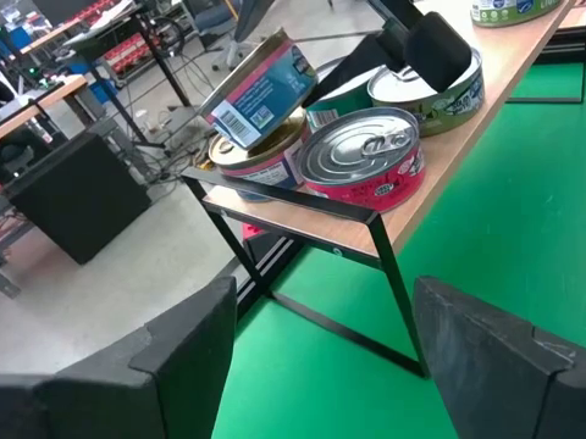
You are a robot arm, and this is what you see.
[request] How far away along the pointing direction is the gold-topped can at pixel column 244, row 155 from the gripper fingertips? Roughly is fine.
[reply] Approximately 199 mm
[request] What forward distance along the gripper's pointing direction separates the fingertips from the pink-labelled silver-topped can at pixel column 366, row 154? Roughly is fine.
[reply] Approximately 161 mm
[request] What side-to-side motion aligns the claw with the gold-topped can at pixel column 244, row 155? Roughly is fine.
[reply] 45 mm left
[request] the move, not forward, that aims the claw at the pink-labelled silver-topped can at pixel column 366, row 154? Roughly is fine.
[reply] 39 mm right, 10 mm up
